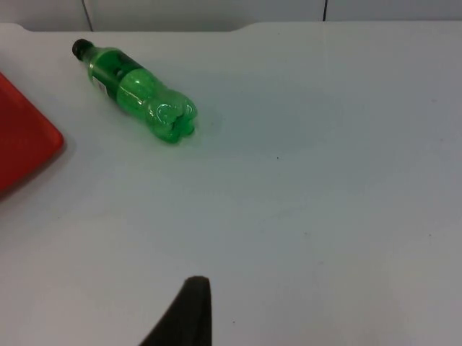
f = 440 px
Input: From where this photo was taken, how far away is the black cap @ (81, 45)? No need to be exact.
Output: approximately 25 in
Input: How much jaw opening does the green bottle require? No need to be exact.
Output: approximately 2 in
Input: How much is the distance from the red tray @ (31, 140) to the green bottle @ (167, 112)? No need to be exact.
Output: approximately 7 in
